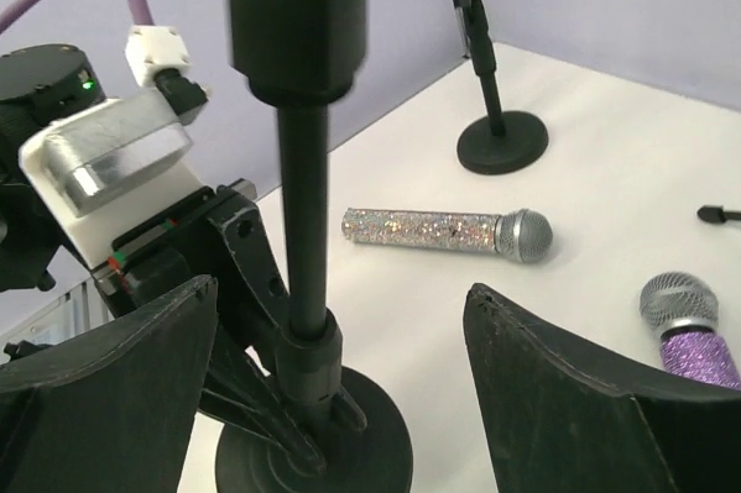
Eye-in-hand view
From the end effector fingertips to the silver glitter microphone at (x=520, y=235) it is 0.338m.
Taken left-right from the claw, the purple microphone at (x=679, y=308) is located 0.242m right.
